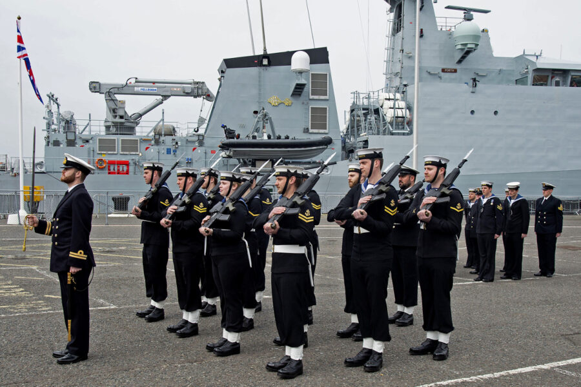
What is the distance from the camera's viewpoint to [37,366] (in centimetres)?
431

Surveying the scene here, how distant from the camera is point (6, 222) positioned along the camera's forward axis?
762 inches

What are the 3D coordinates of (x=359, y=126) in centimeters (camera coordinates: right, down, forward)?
(358, -347, 2588)

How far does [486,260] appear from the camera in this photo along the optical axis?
9.12 meters

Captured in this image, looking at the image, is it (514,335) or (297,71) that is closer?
(514,335)

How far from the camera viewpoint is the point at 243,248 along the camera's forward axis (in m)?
5.09

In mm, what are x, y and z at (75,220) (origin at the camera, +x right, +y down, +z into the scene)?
(-1965, 245, 4555)

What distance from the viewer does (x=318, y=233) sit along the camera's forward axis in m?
17.2

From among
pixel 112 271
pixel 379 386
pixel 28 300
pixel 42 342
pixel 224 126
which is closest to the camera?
pixel 379 386

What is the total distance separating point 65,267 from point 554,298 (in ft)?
21.8

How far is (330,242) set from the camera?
1468cm

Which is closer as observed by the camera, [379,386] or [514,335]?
[379,386]

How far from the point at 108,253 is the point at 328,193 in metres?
12.6

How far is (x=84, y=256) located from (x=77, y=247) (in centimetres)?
10

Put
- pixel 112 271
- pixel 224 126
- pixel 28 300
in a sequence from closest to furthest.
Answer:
1. pixel 28 300
2. pixel 112 271
3. pixel 224 126

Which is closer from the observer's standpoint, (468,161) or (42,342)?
(42,342)

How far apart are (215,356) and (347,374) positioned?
1.28 metres

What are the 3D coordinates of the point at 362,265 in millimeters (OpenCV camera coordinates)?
(653, 653, 4516)

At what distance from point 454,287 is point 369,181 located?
171 inches

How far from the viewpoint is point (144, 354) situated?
470 cm

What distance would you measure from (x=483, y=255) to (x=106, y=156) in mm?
17864

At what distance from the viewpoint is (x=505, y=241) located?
380 inches

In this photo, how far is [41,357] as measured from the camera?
14.9 feet
